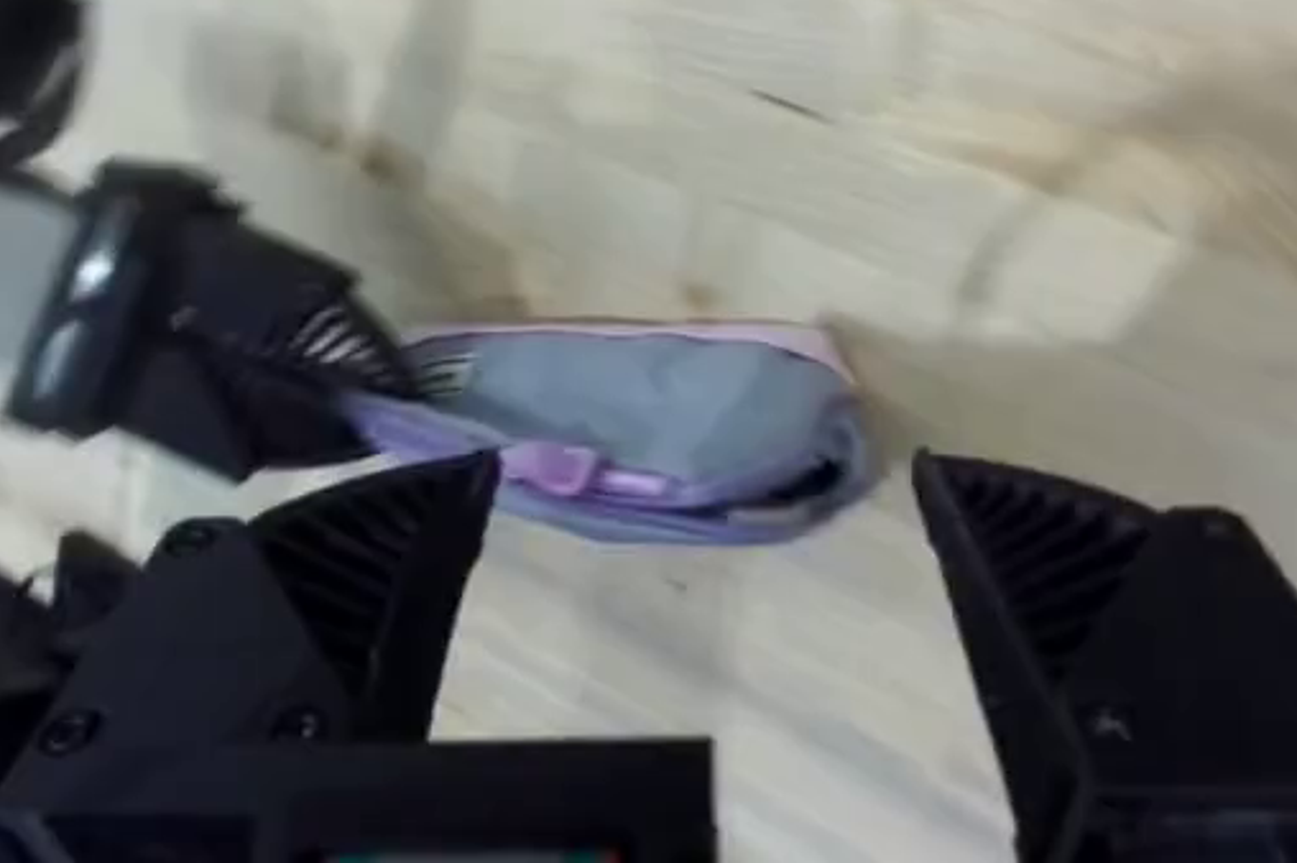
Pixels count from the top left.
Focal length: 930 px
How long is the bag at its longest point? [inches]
7.4
